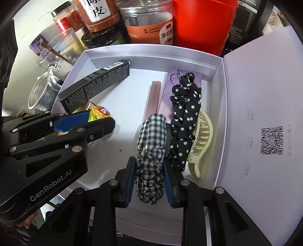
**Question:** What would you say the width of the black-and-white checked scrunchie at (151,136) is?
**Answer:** Around 1.1 inches

